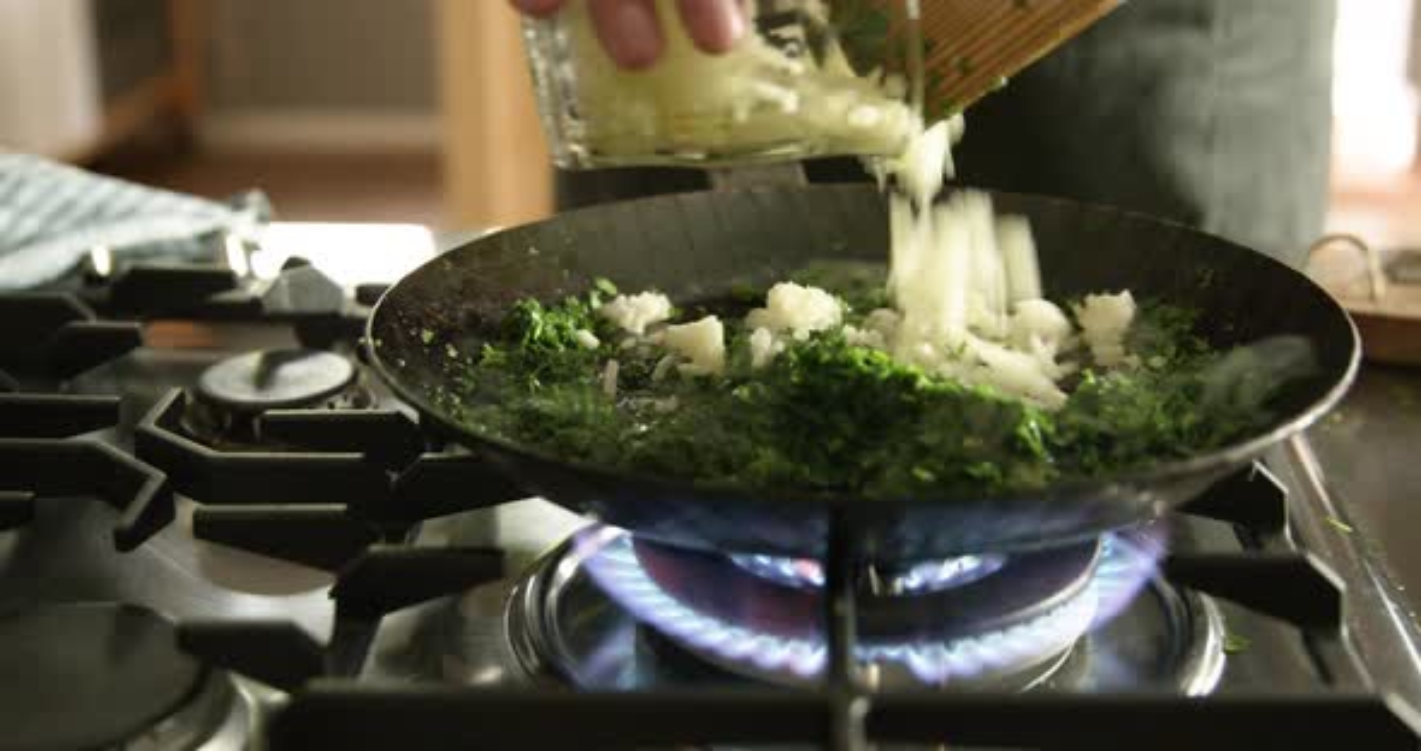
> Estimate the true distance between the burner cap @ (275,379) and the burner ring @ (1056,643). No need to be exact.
288 mm
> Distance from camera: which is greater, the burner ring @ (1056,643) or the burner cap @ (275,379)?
the burner cap
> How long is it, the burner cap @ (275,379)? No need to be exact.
51 mm
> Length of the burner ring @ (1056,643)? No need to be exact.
187 mm
